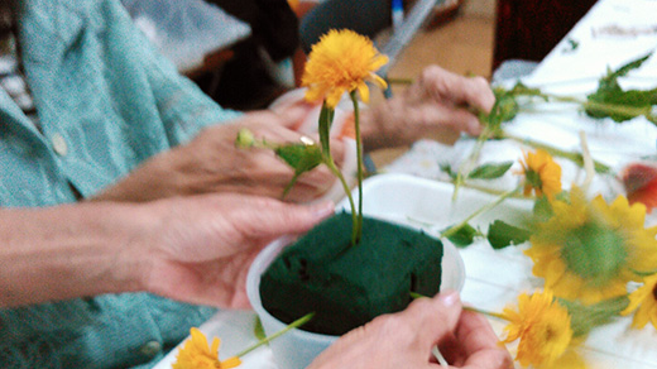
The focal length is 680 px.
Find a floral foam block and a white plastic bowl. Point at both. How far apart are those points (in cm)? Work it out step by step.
Floral foam block: at (350, 274), depth: about 38.3 cm
White plastic bowl: at (317, 343), depth: about 39.6 cm
Offset across the image: about 4.4 cm
Depth offset = 39.6 - 38.3 = 1.3 cm
Distance = sqrt(offset across the image^2 + depth offset^2) = sqrt(4.4^2 + 1.3^2) = 4.6 cm
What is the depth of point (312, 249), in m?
0.402
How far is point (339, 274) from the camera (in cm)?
38.4
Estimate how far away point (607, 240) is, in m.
0.347
